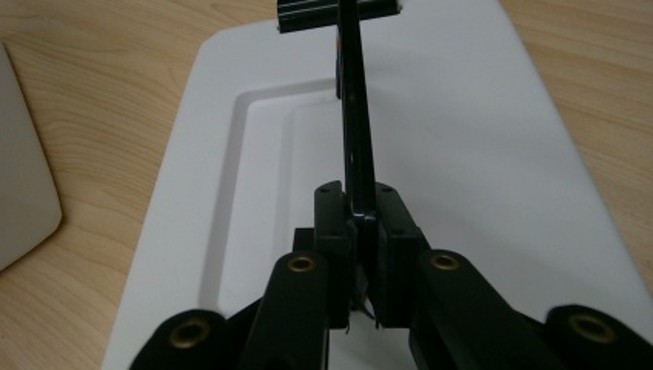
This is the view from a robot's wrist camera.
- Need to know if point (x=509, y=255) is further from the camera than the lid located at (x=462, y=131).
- No
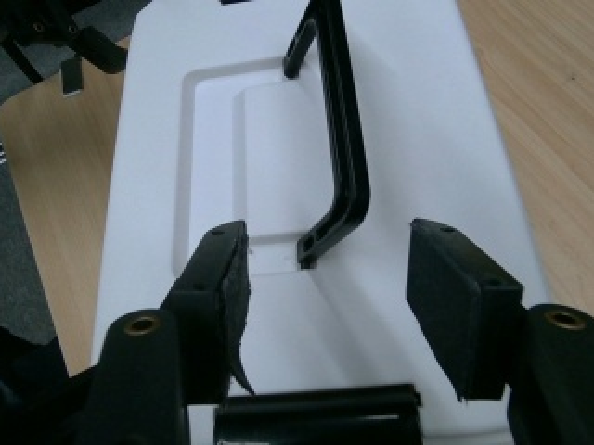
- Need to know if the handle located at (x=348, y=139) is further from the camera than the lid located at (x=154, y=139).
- No
